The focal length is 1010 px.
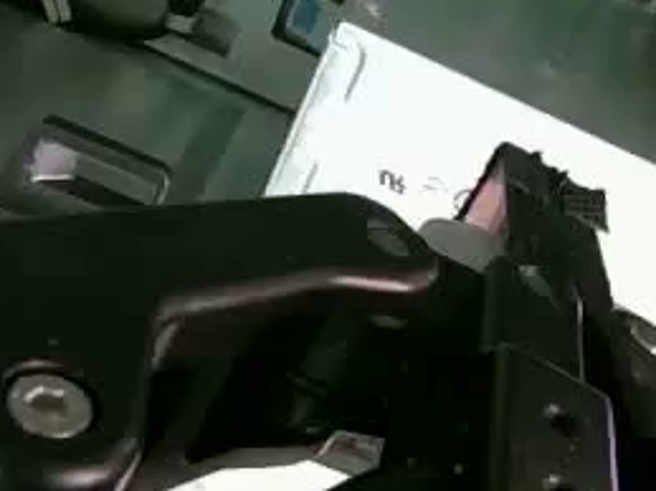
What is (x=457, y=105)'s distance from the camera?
205 mm

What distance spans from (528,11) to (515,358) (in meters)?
0.17

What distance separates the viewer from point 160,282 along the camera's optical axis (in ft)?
0.30

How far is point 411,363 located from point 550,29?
0.16 metres

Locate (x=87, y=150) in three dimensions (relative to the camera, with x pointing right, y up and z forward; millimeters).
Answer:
(-52, 21, 230)

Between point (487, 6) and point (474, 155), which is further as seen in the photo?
point (487, 6)

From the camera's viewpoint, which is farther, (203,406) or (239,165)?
(239,165)

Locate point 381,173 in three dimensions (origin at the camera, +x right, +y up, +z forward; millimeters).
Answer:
(12, 15, 216)

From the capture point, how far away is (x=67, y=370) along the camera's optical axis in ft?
0.26

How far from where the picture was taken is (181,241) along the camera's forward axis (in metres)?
0.10

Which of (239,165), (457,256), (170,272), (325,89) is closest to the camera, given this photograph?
(170,272)

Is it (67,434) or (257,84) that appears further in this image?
(257,84)

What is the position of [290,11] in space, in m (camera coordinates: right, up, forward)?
(-0.012, 0.082, 0.356)

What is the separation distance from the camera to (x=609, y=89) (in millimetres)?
231

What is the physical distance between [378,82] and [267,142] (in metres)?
0.15

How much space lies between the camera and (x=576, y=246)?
137mm

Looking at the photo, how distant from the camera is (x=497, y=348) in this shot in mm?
98

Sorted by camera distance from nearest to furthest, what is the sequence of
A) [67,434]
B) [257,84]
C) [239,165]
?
1. [67,434]
2. [239,165]
3. [257,84]

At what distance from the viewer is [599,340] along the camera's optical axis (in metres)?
0.12

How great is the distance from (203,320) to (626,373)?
50mm

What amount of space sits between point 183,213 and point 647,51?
203mm

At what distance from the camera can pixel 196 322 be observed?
0.09 meters
